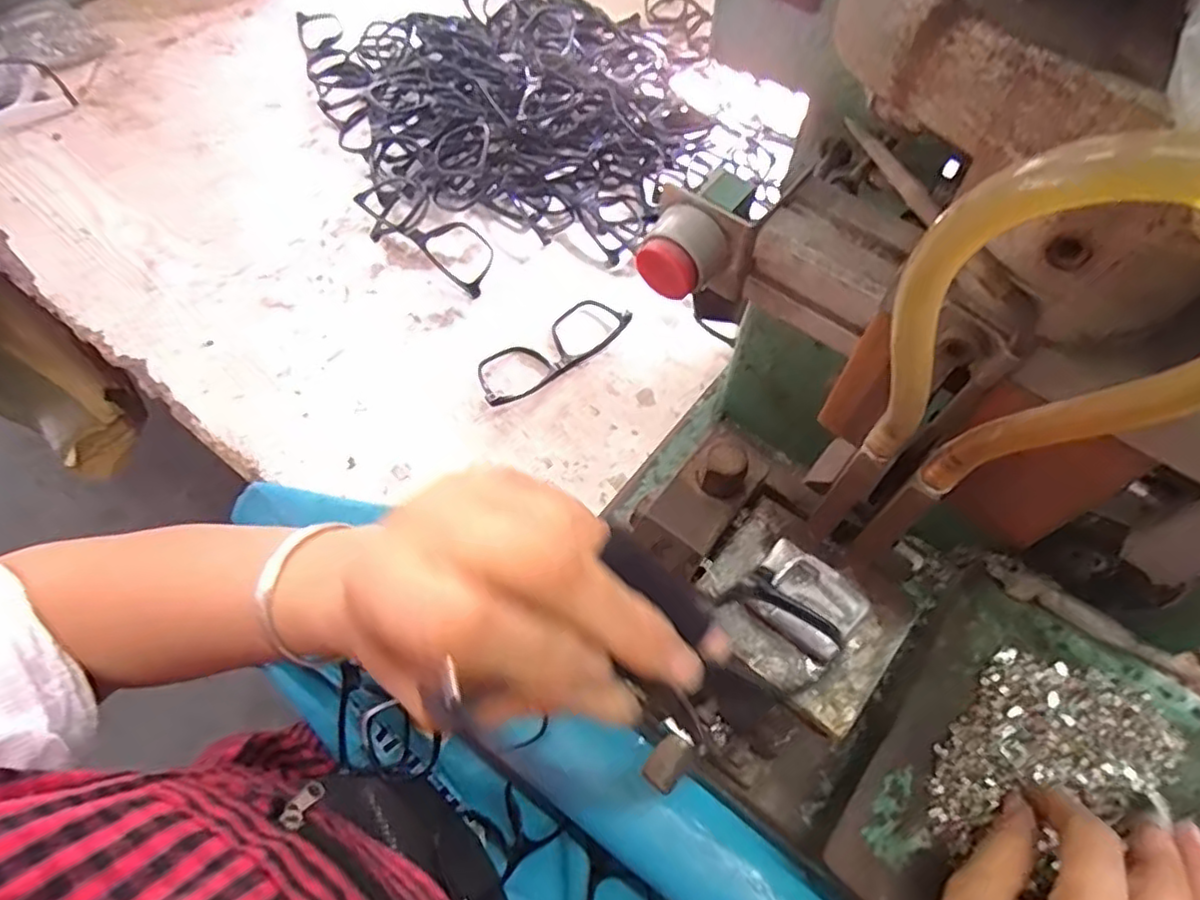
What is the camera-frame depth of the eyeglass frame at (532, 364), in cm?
57.5
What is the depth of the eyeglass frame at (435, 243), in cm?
63.3
